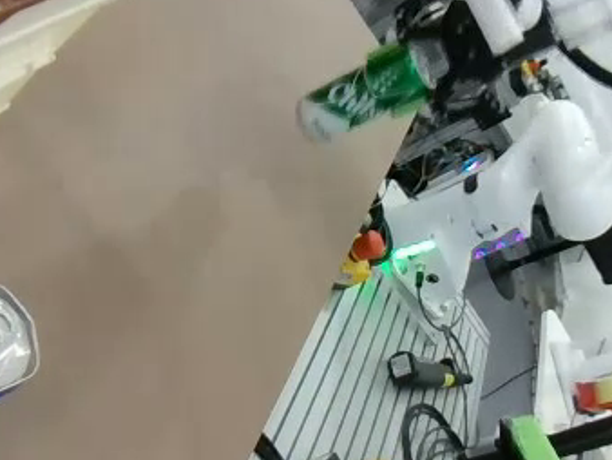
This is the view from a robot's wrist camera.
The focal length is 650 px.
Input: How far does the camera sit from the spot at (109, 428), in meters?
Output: 0.454
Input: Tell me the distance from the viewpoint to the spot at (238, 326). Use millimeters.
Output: 611
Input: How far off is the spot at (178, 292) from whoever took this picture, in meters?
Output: 0.565
